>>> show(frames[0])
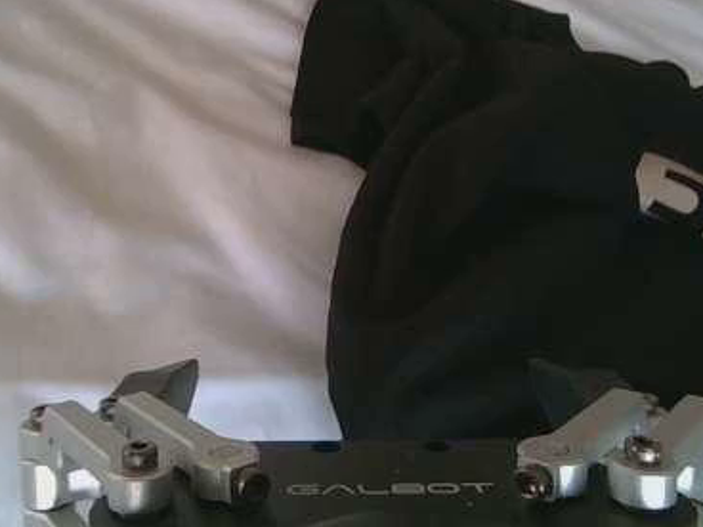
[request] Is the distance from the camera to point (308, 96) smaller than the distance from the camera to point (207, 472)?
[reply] no
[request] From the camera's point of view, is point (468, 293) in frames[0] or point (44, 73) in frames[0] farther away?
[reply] point (44, 73) in frames[0]
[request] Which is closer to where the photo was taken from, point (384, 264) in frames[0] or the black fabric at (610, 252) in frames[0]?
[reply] point (384, 264) in frames[0]
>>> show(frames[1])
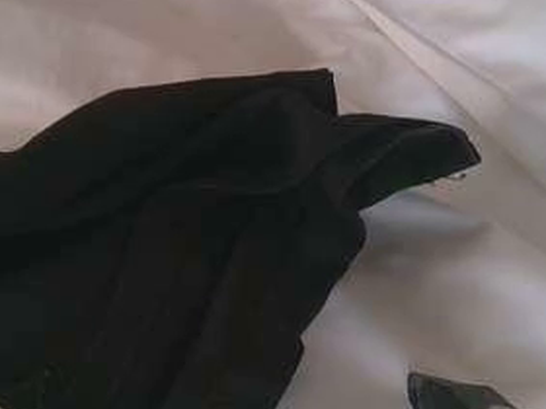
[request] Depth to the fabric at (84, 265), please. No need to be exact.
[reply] 28 cm
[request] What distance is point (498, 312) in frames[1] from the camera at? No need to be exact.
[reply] 24 cm
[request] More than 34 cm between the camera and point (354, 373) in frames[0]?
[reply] no
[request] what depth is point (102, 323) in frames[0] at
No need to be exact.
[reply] 27 cm
